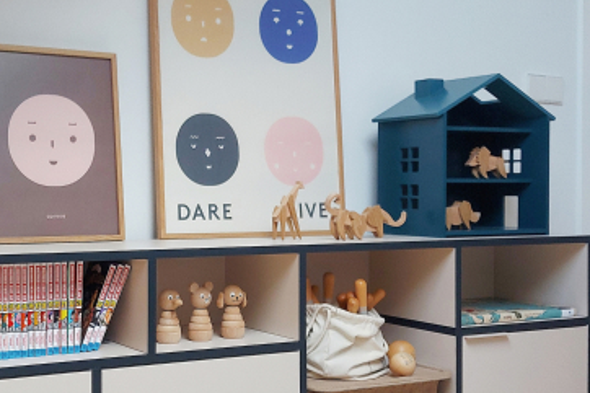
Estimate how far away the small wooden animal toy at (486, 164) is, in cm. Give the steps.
Endpoints: (465, 163), (505, 163)
Actual size ≈ 12.0 cm
Size in pixels = 505 − 465 = 40 px
Focal length ≈ 940 px
Depth = focal length × actual size ÷ size in pixels = 940 × 12.0 ÷ 40 = 282.0 cm
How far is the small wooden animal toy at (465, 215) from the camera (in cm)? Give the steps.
Endpoints: (445, 215), (480, 215)
Actual size ≈ 10.6 cm
Size in pixels = 480 − 445 = 35 px
Depth = focal length × actual size ÷ size in pixels = 940 × 10.6 ÷ 35 = 284.7 cm
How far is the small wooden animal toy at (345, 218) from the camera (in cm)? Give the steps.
Endpoints: (337, 194), (337, 239)
Actual size ≈ 12.5 cm
Size in pixels = 239 − 194 = 45 px
Depth = focal length × actual size ÷ size in pixels = 940 × 12.5 ÷ 45 = 261.1 cm
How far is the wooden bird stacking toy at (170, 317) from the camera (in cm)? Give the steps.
Endpoints: (170, 289), (168, 344)
Actual size ≈ 13.3 cm
Size in pixels = √((170 − 168)² + (344 − 289)²) = 55 px
Depth = focal length × actual size ÷ size in pixels = 940 × 13.3 ÷ 55 = 227.3 cm
